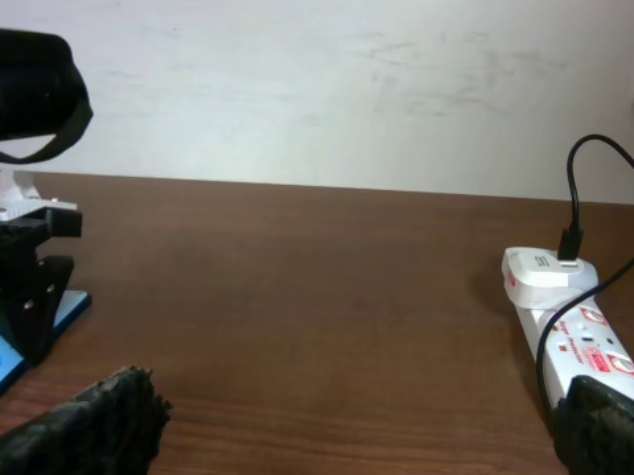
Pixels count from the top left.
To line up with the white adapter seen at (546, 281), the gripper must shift right.
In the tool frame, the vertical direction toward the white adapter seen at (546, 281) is down.
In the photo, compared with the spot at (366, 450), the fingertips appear higher.
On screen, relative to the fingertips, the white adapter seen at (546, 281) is higher.
